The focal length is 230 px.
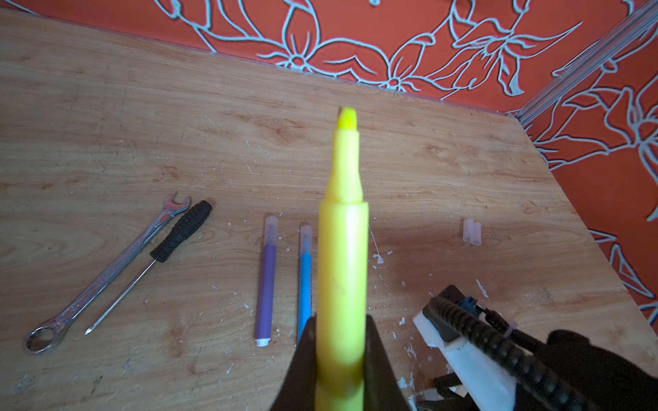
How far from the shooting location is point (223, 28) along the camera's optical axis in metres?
0.42

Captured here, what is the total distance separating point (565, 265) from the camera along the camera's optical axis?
441 millimetres

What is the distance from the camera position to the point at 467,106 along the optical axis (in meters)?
0.65

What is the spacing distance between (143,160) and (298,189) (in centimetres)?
20.0

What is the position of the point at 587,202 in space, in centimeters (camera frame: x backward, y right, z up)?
(-58.3, 63.9, -1.3)

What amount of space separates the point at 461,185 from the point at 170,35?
0.60 metres

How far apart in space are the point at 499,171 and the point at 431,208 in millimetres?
243

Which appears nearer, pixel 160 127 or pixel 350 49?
pixel 160 127

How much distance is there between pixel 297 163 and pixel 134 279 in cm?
23.3

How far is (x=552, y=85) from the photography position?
634 millimetres

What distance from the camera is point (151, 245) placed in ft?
0.83

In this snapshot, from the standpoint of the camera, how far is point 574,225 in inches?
20.18

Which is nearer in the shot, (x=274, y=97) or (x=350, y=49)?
(x=274, y=97)

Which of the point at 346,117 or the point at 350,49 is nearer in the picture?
the point at 346,117

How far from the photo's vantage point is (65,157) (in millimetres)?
268

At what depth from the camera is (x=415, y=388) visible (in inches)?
10.47

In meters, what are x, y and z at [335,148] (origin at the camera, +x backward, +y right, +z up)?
(-0.071, 0.000, 0.014)
